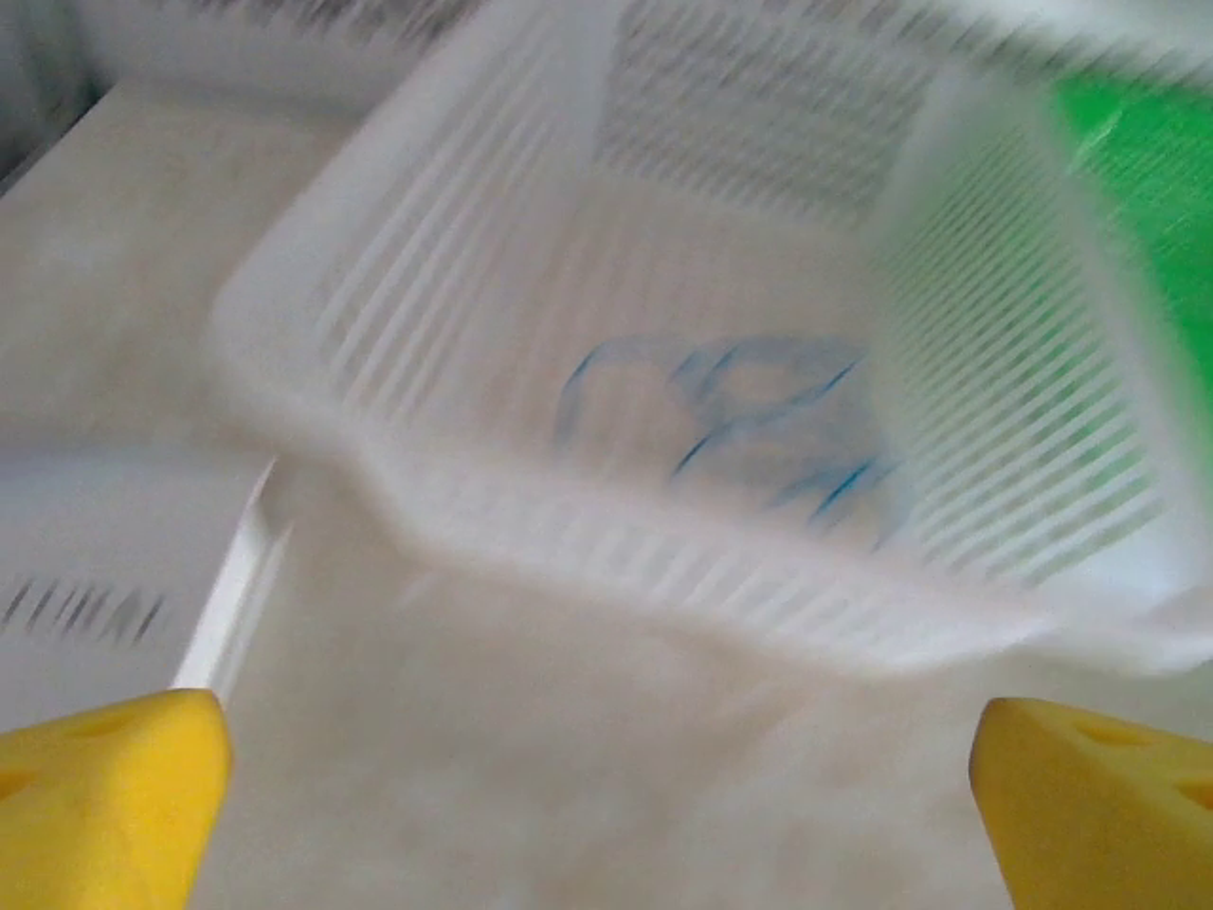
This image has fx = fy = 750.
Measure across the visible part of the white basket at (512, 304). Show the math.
Actual span ≈ 26.2 cm
Opposite edges: (304, 195), (1171, 436)
Span in the image = √((1171 - 304)² + (436 - 195)²) = 900 px
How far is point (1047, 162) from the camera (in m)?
0.335
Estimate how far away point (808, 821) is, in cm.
22.8
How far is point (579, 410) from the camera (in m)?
0.316
